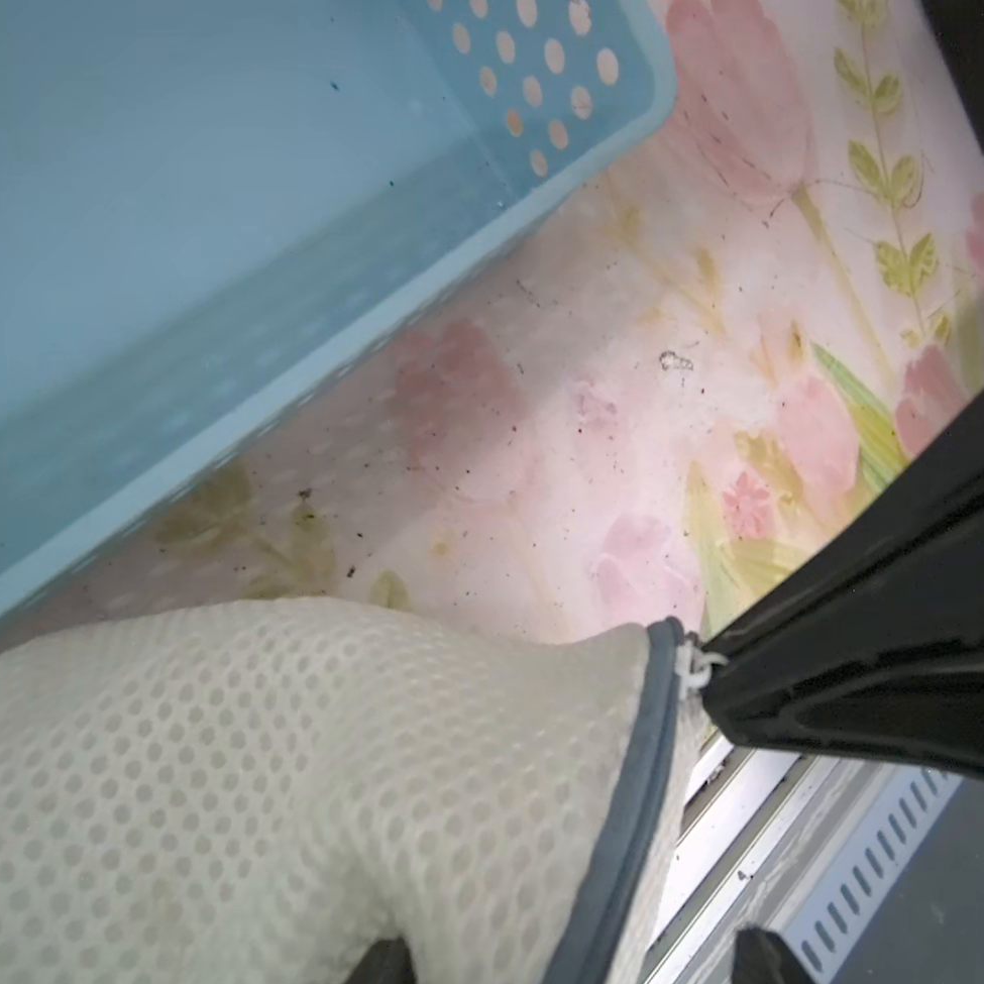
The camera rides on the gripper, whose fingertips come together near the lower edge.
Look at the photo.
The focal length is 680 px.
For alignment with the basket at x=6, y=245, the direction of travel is left.
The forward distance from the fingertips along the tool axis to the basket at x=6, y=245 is 154mm.
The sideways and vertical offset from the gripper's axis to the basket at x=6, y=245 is 164mm to the left and 82mm up.
